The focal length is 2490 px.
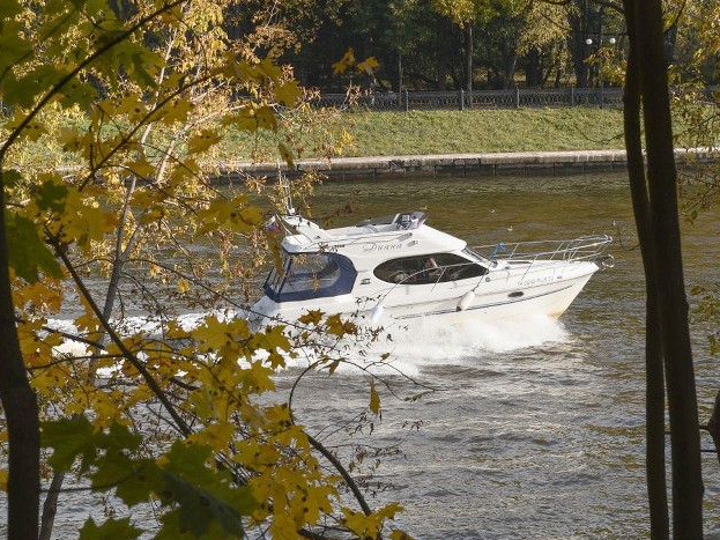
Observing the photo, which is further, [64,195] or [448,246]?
[448,246]

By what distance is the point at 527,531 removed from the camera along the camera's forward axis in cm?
2769

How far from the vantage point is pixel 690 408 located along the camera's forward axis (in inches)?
311

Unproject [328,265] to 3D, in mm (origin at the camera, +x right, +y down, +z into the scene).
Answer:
(-556, -82, 44378)

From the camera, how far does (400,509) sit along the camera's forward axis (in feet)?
30.8

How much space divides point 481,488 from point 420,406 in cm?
699

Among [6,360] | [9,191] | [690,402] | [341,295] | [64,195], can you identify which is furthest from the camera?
[341,295]

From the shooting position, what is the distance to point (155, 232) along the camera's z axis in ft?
61.8

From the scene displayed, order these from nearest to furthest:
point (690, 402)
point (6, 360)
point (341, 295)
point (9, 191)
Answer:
1. point (6, 360)
2. point (9, 191)
3. point (690, 402)
4. point (341, 295)

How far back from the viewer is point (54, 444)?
4.01 metres

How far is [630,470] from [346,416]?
19.6ft

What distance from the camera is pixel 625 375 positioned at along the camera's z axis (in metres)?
39.3

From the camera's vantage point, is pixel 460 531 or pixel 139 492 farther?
pixel 460 531

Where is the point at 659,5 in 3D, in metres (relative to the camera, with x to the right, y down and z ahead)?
(0.94, -0.83, 7.80)

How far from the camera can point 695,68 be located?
26972 millimetres

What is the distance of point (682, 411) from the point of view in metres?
7.92

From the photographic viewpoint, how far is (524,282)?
45.2 meters

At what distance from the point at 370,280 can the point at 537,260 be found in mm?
5413

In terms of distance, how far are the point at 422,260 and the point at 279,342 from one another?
1429 inches

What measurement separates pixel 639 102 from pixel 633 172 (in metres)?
0.31

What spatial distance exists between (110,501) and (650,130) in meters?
16.1

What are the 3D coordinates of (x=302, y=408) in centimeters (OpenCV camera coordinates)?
(-84, 203, 3646)
